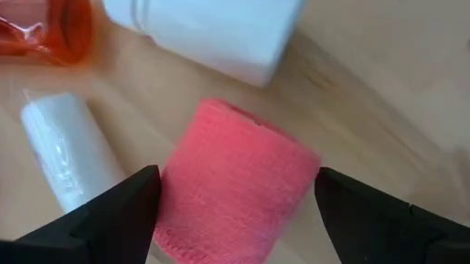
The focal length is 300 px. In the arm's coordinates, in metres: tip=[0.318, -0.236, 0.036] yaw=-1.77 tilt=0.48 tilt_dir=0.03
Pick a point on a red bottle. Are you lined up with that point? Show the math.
Red bottle: pixel (4, 11)
Going straight down, the gripper lands at: (239, 179)
Gap right in the image: about -0.113 m
Gap up in the image: about 0.079 m
Image right, in the arm's axes = (cos(yaw), sin(yaw)) = (cos(-1.77), sin(-1.77)) = (-0.198, -0.980)
Image up, in the arm's axes = (-sin(yaw), cos(yaw)) = (0.980, -0.198)
Move = gap right * image right + gap up * image up = -0.113 * (-0.198, -0.980) + 0.079 * (0.980, -0.198) = (0.100, 0.095) m
Goal = tip + move = (0.318, -0.236) + (0.100, 0.095) = (0.418, -0.141) m
Distance to move = sqrt(0.100^2 + 0.095^2) = 0.138 m
Lined up (within 0.02 m)? 0.138 >= 0.02, so no
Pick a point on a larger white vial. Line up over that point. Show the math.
Larger white vial: pixel (201, 11)
Going straight down, the gripper lands at: (239, 179)
Gap right in the image: about -0.015 m
Gap up in the image: about 0.067 m
Image right, in the arm's axes = (cos(yaw), sin(yaw)) = (cos(-1.77), sin(-1.77)) = (-0.198, -0.980)
Image up, in the arm's axes = (-sin(yaw), cos(yaw)) = (0.980, -0.198)
Move = gap right * image right + gap up * image up = -0.015 * (-0.198, -0.980) + 0.067 * (0.980, -0.198) = (0.069, 0.001) m
Goal = tip + move = (0.318, -0.236) + (0.069, 0.001) = (0.387, -0.235) m
Distance to move = sqrt(0.069^2 + 0.001^2) = 0.069 m
Lined up to begin with (within 0.02 m)? 0.069 >= 0.02, so no
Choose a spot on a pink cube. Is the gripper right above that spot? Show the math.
Pink cube: pixel (236, 193)
Going straight down, the gripper lands at: (239, 179)
Gap right in the image: about 0.000 m
Gap up in the image: about -0.003 m
Image right, in the arm's axes = (cos(yaw), sin(yaw)) = (cos(-1.77), sin(-1.77)) = (-0.198, -0.980)
Image up, in the arm's axes = (-sin(yaw), cos(yaw)) = (0.980, -0.198)
Move = gap right * image right + gap up * image up = 0.000 * (-0.198, -0.980) + (-0.003) * (0.980, -0.198) = (-0.003, 0.001) m
Goal = tip + move = (0.318, -0.236) + (-0.003, 0.001) = (0.315, -0.235) m
Distance to move = sqrt((-0.003)^2 + 0.001^2) = 0.003 m
Lined up (within 0.02 m)? 0.003 < 0.02, so yes
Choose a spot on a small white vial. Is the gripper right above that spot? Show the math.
Small white vial: pixel (67, 147)
Going straight down, the gripper lands at: (239, 179)
Gap right in the image: about -0.087 m
Gap up in the image: about 0.014 m
Image right, in the arm's axes = (cos(yaw), sin(yaw)) = (cos(-1.77), sin(-1.77)) = (-0.198, -0.980)
Image up, in the arm's axes = (-sin(yaw), cos(yaw)) = (0.980, -0.198)
Move = gap right * image right + gap up * image up = -0.087 * (-0.198, -0.980) + 0.014 * (0.980, -0.198) = (0.031, 0.082) m
Goal = tip + move = (0.318, -0.236) + (0.031, 0.082) = (0.349, -0.154) m
Distance to move = sqrt(0.031^2 + 0.082^2) = 0.088 m
Lined up (within 0.02 m)? 0.088 >= 0.02, so no
